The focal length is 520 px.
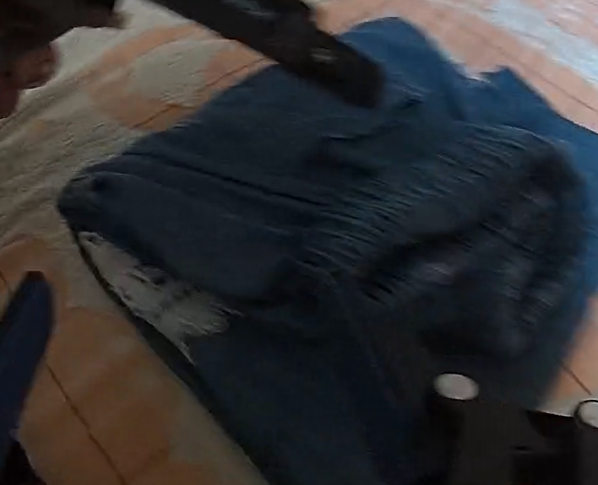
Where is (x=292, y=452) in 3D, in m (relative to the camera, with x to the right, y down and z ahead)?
(0.001, 0.068, 0.160)

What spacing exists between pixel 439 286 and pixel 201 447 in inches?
3.88

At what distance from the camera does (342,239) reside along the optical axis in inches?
6.25

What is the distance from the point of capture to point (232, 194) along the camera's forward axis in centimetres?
18.9

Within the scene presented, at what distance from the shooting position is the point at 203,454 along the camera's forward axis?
0.572 ft

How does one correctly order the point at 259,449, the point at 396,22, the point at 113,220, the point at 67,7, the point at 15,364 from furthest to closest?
the point at 396,22, the point at 113,220, the point at 259,449, the point at 67,7, the point at 15,364

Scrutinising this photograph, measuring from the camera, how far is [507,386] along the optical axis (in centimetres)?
17.8

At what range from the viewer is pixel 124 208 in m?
0.188

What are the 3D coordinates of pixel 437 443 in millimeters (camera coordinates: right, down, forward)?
(23, 32, 78)

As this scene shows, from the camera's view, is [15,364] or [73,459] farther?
[73,459]

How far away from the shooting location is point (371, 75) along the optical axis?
18.5 centimetres

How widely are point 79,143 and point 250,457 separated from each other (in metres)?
0.181

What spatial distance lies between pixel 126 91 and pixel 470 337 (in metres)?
0.222

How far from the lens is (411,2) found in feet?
1.141

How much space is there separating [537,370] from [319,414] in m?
0.088

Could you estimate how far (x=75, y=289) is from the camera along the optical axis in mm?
208

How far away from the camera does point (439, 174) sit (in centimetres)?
17.4

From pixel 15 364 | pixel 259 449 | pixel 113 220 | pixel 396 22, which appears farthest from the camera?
pixel 396 22

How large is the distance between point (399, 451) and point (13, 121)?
271 mm

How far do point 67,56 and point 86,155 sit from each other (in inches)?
3.75

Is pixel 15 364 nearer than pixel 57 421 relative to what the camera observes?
Yes

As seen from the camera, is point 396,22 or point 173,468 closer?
point 173,468

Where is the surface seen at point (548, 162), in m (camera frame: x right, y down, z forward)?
(0.095, -0.026, 0.177)
